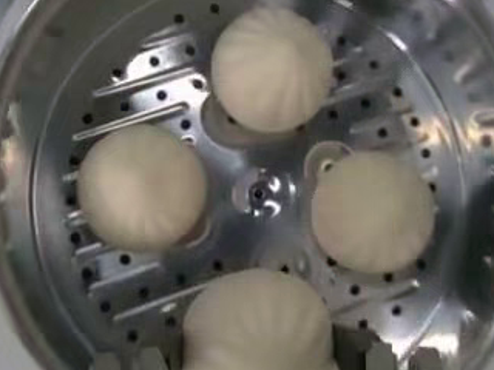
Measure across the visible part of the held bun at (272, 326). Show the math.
Physical span: about 6.9 cm
Edges: (184, 328), (331, 325)
Span in the image = sqrt((331 - 184)^2 + (328 - 325)^2) = 147 px
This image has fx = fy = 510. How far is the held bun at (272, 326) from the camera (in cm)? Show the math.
Distance = focal length * physical span / span in the image = 510 * 6.9 / 147 = 23.9 cm
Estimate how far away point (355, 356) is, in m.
0.213
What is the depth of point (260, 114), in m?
0.306
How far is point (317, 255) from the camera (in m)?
0.326
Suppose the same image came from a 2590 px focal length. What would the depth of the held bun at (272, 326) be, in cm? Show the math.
Distance = focal length * physical span / span in the image = 2590 * 6.9 / 147 = 121.6 cm
